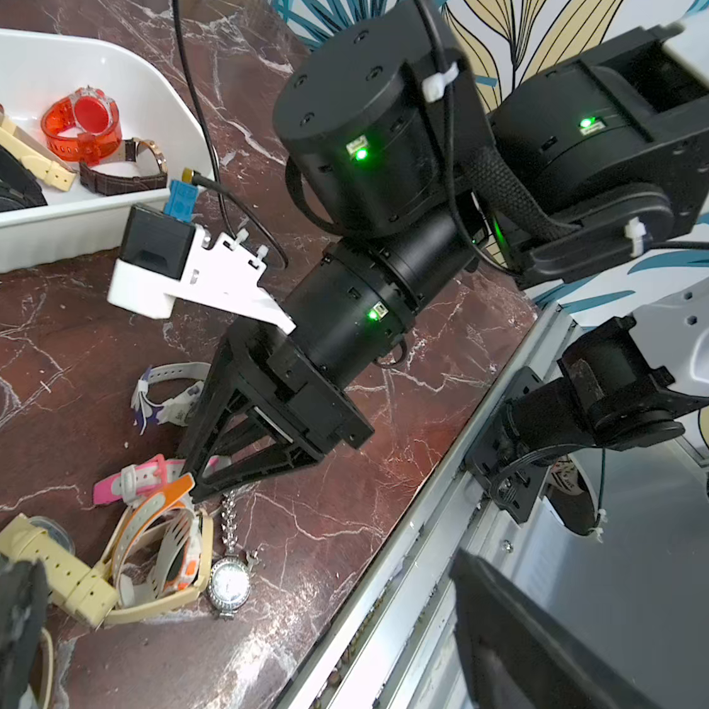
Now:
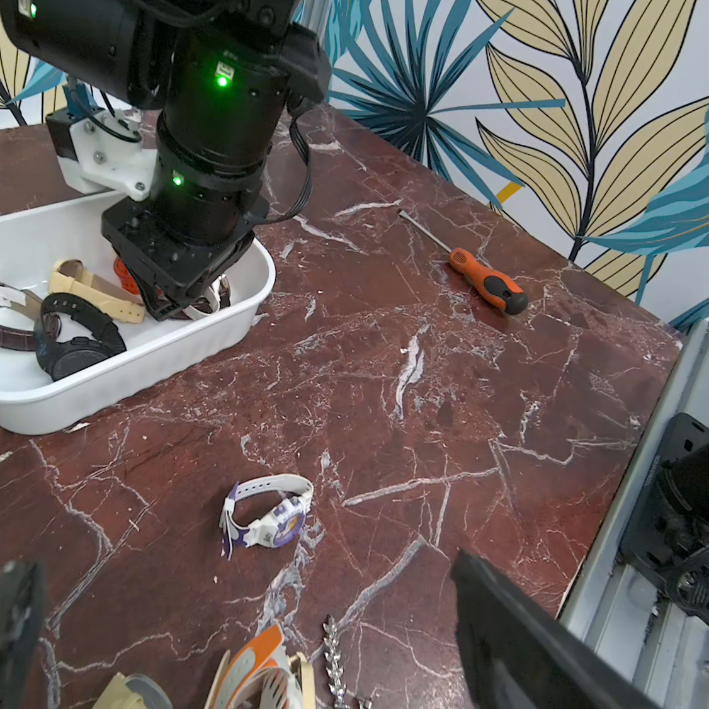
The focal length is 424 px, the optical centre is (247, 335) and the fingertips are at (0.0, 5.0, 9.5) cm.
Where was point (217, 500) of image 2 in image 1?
[133, 378]
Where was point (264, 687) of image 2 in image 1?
[166, 533]
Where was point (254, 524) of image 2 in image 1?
[168, 402]
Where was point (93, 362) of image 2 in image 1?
[14, 209]
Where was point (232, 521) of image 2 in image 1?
[146, 400]
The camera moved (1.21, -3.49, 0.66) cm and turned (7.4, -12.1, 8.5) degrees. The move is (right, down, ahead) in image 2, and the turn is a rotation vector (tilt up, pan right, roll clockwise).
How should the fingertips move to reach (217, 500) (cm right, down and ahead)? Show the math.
Match in image 1: (133, 378)
Lens distortion: small, but non-square pixels can throw off triangulation
Depth ≈ 29.3 cm
Right of the camera ≈ -2.1 cm
Down from the camera ≈ 10.7 cm
Offset = (right, down, depth) - fingertips = (-2.1, 10.7, 29.3) - (0.0, 5.0, 9.5) = (-2.1, 5.7, 19.8) cm
Between the fingers? no
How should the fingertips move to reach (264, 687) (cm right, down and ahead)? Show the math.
Match in image 1: (166, 533)
Lens distortion: small, but non-square pixels can throw off triangulation
Depth ≈ 21.3 cm
Right of the camera ≈ 0.8 cm
Down from the camera ≈ 16.6 cm
Offset = (right, down, depth) - fingertips = (0.8, 16.6, 21.3) - (0.0, 5.0, 9.5) = (0.8, 11.6, 11.8) cm
Between the fingers? no
